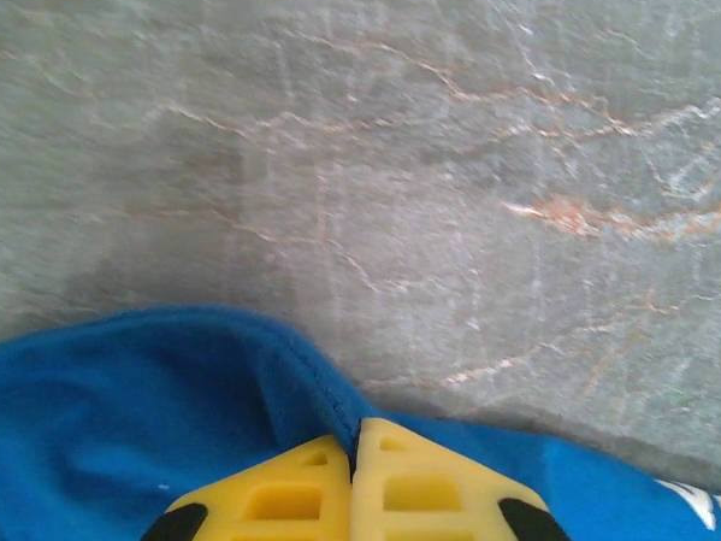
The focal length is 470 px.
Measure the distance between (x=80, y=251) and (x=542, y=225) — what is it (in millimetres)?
127

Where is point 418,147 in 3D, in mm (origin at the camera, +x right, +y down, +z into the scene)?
(15, -33, 128)

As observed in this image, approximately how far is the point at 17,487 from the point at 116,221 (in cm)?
6.4

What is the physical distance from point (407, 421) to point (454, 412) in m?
0.018

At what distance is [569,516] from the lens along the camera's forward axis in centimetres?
15.5

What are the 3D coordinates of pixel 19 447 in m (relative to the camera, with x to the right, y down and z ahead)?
(-0.077, 0.040, 0.103)

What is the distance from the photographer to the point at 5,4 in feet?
0.299

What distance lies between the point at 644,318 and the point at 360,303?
10.9 centimetres

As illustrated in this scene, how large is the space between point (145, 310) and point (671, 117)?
0.560 feet

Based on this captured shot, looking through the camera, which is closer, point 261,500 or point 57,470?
point 261,500

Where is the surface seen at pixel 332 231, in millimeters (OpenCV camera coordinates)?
(-7, -10, 124)

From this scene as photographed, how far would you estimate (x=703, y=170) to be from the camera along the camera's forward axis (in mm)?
167

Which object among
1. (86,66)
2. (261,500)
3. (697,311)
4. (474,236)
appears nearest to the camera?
(261,500)

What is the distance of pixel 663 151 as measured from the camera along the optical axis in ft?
0.521

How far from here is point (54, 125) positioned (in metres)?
0.098

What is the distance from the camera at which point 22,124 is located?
9.6cm

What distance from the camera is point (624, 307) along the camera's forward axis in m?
0.166

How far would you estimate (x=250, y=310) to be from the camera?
12.0 centimetres

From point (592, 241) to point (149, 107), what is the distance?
0.444ft

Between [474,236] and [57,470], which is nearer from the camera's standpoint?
[57,470]

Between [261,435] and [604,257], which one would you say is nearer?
[261,435]

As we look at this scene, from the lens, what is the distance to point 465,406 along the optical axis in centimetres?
14.9

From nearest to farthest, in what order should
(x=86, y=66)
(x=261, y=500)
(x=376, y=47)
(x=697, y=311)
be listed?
(x=261, y=500) → (x=86, y=66) → (x=376, y=47) → (x=697, y=311)
